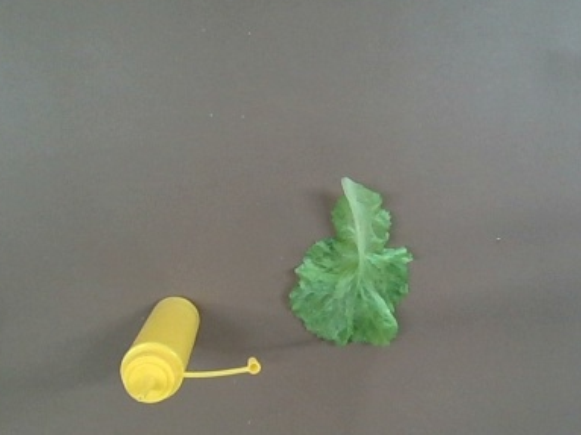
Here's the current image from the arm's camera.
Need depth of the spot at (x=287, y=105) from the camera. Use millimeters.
553
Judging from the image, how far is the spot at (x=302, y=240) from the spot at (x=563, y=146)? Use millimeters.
271
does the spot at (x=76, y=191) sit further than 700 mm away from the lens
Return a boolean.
False
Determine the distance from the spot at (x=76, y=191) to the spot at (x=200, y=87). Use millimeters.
151
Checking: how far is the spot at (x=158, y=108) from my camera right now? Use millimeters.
545
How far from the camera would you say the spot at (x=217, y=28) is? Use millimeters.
539
